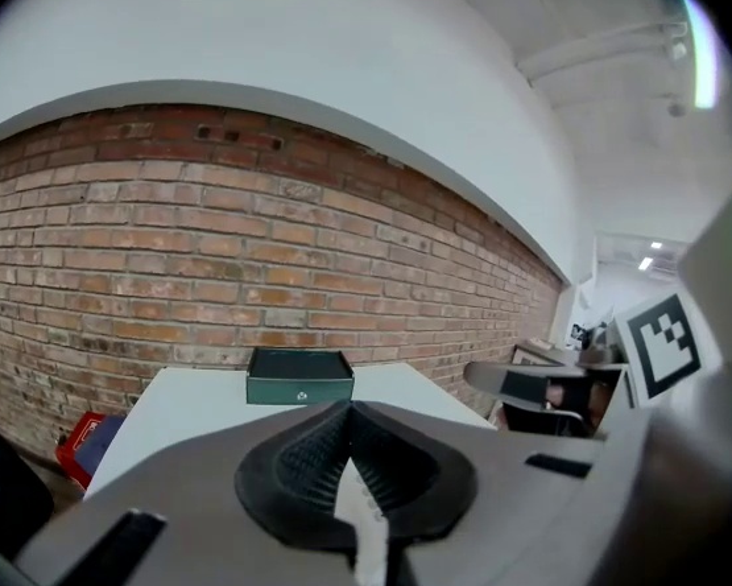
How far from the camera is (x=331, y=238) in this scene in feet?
1.819

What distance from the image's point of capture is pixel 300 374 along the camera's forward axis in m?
0.423

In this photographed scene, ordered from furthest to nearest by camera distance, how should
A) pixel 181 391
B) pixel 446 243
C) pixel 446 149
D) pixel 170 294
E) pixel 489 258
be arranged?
pixel 489 258 → pixel 446 243 → pixel 446 149 → pixel 170 294 → pixel 181 391

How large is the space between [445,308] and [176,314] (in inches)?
37.25

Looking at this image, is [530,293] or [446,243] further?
[530,293]

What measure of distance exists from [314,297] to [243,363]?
0.919ft

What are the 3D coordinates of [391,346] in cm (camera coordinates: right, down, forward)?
(9.4, 19.8, 72.5)

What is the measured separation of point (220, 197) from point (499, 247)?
1246 mm

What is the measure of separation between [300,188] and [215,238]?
0.256 meters

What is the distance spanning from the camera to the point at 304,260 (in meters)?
0.525

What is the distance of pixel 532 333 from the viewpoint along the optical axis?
1586 millimetres

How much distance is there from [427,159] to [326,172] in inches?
11.79

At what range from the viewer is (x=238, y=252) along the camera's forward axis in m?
0.442

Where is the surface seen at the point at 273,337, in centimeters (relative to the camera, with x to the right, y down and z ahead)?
(-25.8, 12.3, 51.5)

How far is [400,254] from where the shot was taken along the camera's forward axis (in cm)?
67.8

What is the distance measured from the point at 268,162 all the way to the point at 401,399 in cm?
73.5

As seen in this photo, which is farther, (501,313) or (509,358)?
(509,358)

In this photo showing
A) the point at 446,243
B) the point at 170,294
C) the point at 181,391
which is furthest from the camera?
the point at 446,243

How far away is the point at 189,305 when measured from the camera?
1.305 feet

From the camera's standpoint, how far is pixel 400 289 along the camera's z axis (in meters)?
0.702

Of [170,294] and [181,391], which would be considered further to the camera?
[170,294]

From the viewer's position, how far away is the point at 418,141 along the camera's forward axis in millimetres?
479

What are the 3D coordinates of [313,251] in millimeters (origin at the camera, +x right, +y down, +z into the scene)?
(-145, -116, 535)
